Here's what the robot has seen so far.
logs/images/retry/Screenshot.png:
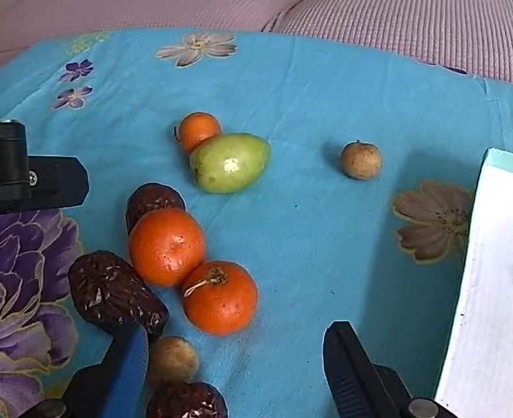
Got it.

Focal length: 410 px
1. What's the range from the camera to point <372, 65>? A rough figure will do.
Point <372, 65> sits 350 millimetres from the camera.
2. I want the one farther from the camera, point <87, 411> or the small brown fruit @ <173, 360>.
Of point <87, 411> and the small brown fruit @ <173, 360>, the one with the larger depth is the small brown fruit @ <173, 360>.
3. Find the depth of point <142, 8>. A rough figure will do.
As far as I can tell, point <142, 8> is 556 millimetres from the camera.
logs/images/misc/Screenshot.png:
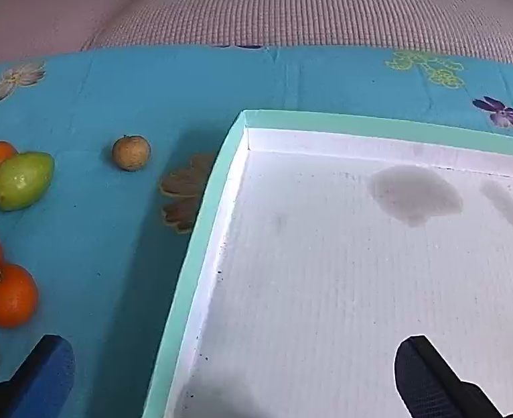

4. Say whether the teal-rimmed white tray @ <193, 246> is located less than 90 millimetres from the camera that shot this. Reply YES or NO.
NO
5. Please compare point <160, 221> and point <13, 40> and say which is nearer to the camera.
Of the two, point <160, 221> and point <13, 40>, the one nearest the camera is point <160, 221>.
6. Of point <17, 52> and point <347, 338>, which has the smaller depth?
In this photo, of point <17, 52> and point <347, 338>, the one closer to the camera is point <347, 338>.
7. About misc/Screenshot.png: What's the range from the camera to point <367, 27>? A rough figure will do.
The image puts point <367, 27> at a depth of 431 millimetres.
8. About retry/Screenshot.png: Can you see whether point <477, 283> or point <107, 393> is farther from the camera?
Looking at point <477, 283> and point <107, 393>, the one further back is point <477, 283>.
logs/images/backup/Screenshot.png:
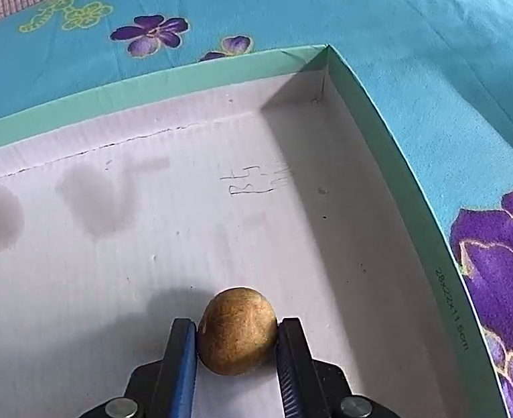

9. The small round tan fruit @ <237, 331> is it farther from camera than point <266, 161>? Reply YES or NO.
NO
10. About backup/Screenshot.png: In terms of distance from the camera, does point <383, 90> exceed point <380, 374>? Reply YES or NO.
YES
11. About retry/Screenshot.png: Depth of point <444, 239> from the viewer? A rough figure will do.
Measured from the camera, point <444, 239> is 217 millimetres away.
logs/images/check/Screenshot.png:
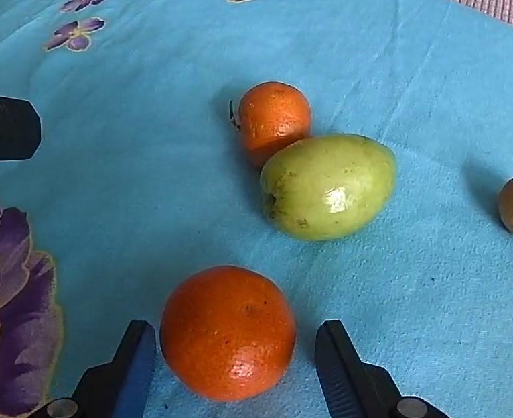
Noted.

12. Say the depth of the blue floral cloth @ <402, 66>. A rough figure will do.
Relative to the camera, the blue floral cloth @ <402, 66> sits at a depth of 202 millimetres.
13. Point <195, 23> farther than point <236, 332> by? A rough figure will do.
Depth-wise, point <195, 23> exceeds point <236, 332> by 136 millimetres.
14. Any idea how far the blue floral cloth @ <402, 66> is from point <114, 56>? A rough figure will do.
The blue floral cloth @ <402, 66> and point <114, 56> sit about 163 millimetres from each other.
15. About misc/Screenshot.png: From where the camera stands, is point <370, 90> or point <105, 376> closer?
Looking at point <370, 90> and point <105, 376>, the camera sits closer to point <105, 376>.
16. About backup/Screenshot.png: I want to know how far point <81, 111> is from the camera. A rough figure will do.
The z-distance from the camera to point <81, 111> is 156 millimetres.
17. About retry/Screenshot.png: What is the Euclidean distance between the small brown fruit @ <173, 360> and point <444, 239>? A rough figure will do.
The distance of the small brown fruit @ <173, 360> from point <444, 239> is about 159 millimetres.
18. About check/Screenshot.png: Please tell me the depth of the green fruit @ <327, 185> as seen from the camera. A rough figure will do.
Relative to the camera, the green fruit @ <327, 185> sits at a depth of 128 millimetres.
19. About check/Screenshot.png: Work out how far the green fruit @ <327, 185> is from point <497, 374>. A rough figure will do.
Measured in 3D, the distance from the green fruit @ <327, 185> to point <497, 374> is 85 millimetres.
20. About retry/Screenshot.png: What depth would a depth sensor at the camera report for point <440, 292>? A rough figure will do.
Point <440, 292> is at a depth of 193 millimetres.
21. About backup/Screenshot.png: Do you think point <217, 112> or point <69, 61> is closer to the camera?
Of point <217, 112> and point <69, 61>, the one in front from the camera's view is point <217, 112>.
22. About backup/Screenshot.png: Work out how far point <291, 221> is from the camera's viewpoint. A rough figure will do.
The estimated depth of point <291, 221> from the camera is 151 millimetres.
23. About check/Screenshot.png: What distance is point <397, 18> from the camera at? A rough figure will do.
Point <397, 18> lies at roughly 231 millimetres from the camera.
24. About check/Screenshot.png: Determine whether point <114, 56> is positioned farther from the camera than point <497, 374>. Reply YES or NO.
YES
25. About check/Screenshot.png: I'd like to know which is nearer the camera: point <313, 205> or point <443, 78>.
Of point <313, 205> and point <443, 78>, the camera is closer to point <313, 205>.
